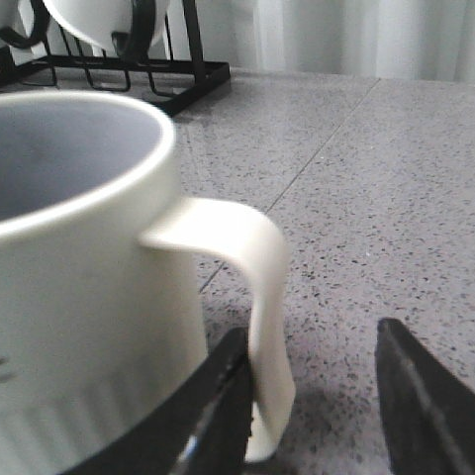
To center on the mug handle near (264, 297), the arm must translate left.
